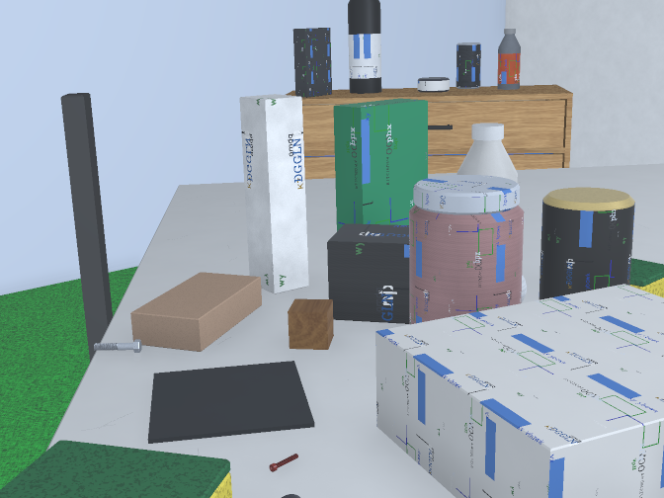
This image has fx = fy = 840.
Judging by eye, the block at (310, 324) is sixty-seven centimetres from the camera.
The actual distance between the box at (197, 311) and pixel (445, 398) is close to twenty-nine centimetres.
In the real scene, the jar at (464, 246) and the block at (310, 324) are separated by sixteen centimetres, point to point.
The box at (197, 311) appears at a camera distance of sixty-nine centimetres.
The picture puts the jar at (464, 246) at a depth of fifty-seven centimetres.
